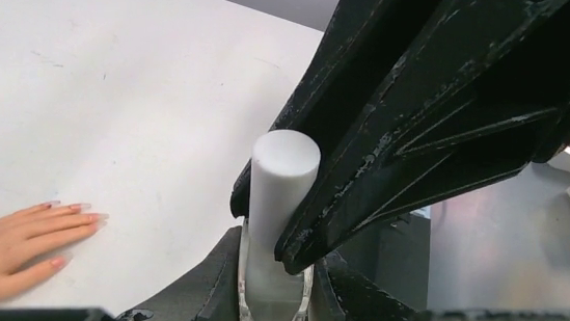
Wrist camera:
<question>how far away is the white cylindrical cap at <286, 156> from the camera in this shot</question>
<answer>3.7in</answer>
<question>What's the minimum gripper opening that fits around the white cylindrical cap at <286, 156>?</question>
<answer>0.5in</answer>
